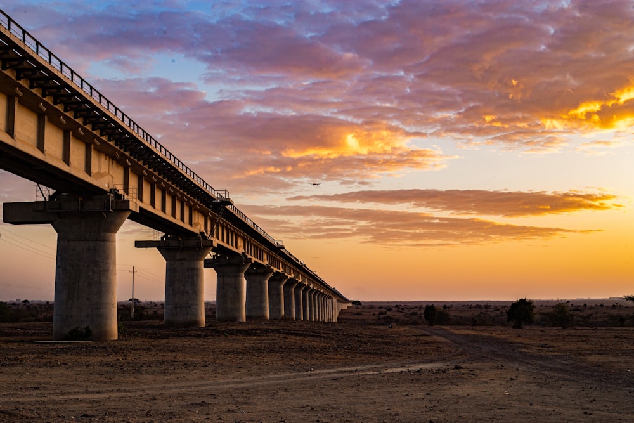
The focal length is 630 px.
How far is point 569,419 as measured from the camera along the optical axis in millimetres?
12859

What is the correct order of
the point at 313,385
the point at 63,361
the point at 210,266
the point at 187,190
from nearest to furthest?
the point at 313,385 < the point at 63,361 < the point at 187,190 < the point at 210,266

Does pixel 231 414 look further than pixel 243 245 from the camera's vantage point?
No

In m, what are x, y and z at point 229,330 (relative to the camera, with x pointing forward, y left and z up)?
(46.31, 6.41, -8.69)

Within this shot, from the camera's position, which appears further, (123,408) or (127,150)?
(127,150)

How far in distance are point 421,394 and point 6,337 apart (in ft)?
86.3

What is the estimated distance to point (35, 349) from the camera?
27.0 meters

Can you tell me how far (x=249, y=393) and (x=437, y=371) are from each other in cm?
875

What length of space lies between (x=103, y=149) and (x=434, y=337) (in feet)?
112

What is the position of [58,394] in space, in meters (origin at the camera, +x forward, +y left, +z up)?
(15.72, 6.40, -4.54)

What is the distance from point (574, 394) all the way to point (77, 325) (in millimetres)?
23631

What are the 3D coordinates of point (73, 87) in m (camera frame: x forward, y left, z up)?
(24.53, 9.39, 4.80)

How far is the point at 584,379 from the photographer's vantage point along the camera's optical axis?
2117cm

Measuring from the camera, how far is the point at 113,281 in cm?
3231

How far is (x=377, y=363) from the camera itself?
2662 centimetres

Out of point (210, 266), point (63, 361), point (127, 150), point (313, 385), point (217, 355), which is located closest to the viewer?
point (313, 385)

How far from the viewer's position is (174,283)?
51281 mm

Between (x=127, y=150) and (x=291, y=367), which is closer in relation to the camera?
(x=291, y=367)

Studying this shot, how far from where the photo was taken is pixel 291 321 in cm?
7788

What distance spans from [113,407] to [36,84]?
1438cm

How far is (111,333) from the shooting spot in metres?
32.2

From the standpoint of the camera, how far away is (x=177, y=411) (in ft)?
43.9

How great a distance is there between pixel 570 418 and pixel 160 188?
3167cm
